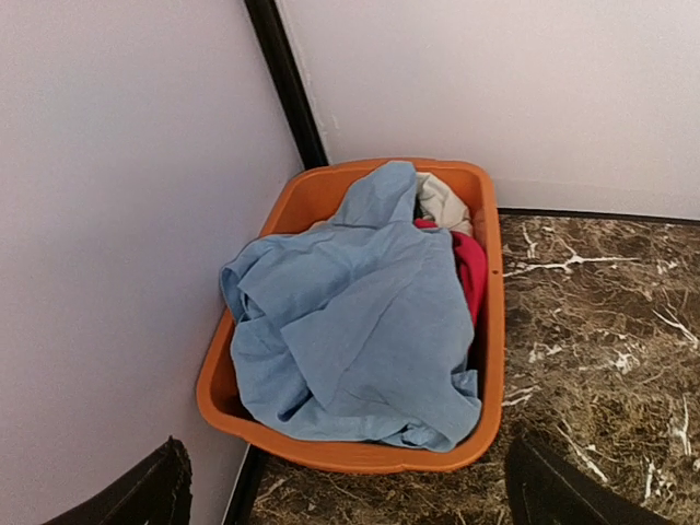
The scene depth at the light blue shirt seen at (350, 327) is 28.7cm.
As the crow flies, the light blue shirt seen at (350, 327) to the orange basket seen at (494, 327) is 13.0cm.
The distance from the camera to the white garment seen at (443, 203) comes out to 46.8cm.
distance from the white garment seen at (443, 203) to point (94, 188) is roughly 39.3cm
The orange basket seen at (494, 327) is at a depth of 30.9cm.
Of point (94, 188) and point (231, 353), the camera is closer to point (94, 188).
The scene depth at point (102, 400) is 24.5cm.
